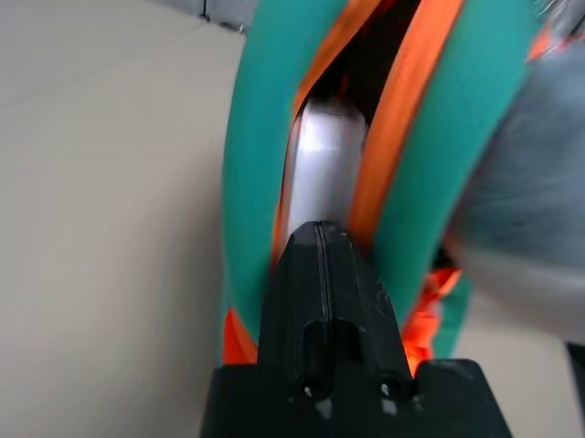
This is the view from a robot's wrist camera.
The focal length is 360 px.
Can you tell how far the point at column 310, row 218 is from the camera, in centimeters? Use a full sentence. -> The point at column 310, row 218 lies at roughly 11.8 cm from the camera.
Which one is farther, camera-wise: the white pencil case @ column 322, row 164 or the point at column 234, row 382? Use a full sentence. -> As for the white pencil case @ column 322, row 164 and the point at column 234, row 382, the farther away is the white pencil case @ column 322, row 164.
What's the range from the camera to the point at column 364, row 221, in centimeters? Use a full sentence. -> From where the picture was taken, the point at column 364, row 221 is about 10.4 cm away.
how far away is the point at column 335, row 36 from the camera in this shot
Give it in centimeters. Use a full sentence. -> In this image, the depth of the point at column 335, row 36 is roughly 10.3 cm.
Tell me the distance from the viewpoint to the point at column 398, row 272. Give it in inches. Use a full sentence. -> The point at column 398, row 272 appears at a camera distance of 4.0 in.
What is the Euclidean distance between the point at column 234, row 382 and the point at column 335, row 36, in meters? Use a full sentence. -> As the crow flies, the point at column 234, row 382 to the point at column 335, row 36 is 0.094 m.
